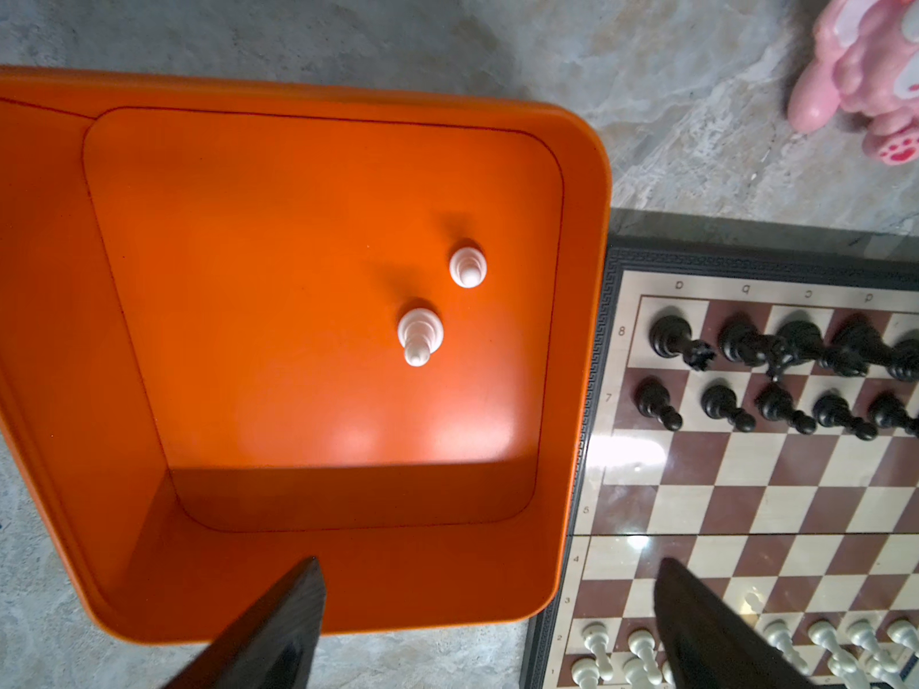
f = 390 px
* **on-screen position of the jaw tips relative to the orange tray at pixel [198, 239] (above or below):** below
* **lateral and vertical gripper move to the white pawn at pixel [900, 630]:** 27.7 cm to the right, then 18.1 cm down
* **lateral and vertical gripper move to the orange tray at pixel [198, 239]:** 11.3 cm to the left, then 5.6 cm up
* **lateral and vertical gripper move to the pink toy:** 13.7 cm to the right, then 11.2 cm up
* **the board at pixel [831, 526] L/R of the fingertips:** right
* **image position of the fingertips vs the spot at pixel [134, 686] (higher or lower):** higher
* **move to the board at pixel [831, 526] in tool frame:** 20.2 cm to the right, then 9.7 cm down, then 9.5 cm forward
